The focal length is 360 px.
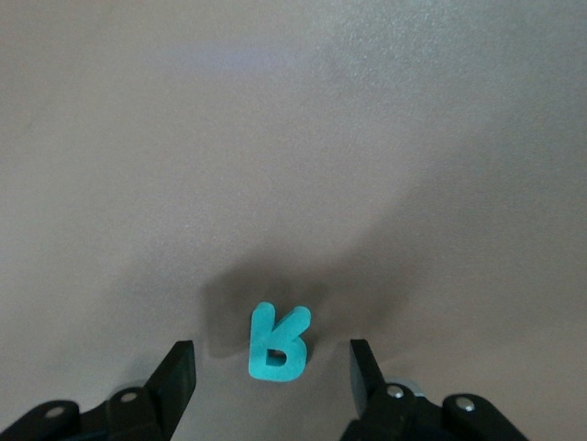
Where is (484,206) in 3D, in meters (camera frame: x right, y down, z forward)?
(0.079, -0.007, 0.147)

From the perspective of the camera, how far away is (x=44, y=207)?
0.17 m

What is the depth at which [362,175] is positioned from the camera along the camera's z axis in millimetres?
149

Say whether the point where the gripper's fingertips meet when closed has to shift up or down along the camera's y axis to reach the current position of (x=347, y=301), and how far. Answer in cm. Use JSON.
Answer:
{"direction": "up", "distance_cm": 2.4}

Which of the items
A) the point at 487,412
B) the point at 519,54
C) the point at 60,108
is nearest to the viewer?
the point at 487,412

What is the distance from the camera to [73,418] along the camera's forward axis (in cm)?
10.1

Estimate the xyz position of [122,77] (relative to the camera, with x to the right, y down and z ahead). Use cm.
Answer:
(-7.5, -6.2, 15.2)

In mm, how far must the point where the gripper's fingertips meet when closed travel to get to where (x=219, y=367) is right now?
28

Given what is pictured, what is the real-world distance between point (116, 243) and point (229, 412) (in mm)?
98

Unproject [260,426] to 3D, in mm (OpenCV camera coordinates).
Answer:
(-17, 100, 173)

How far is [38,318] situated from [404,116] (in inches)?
7.76

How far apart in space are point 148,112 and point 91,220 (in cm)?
5.7

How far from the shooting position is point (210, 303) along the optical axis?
16.5cm

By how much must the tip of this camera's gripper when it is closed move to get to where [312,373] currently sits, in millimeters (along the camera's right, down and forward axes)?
(19, 11, 2)

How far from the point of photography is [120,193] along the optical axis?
160 millimetres

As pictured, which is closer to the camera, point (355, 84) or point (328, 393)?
point (355, 84)

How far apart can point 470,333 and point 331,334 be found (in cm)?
6.1

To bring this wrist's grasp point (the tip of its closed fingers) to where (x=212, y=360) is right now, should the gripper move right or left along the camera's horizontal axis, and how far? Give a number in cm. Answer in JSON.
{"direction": "left", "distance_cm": 2.9}

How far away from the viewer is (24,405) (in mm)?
184

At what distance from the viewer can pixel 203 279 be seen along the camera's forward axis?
0.535 feet

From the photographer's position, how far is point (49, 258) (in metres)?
0.17

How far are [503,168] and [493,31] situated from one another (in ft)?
0.17

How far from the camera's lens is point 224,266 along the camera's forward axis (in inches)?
6.34

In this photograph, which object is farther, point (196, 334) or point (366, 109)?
point (196, 334)

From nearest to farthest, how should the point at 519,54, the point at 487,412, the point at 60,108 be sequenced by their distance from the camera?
1. the point at 487,412
2. the point at 519,54
3. the point at 60,108

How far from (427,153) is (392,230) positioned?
0.04 meters

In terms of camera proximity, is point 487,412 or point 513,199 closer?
point 487,412
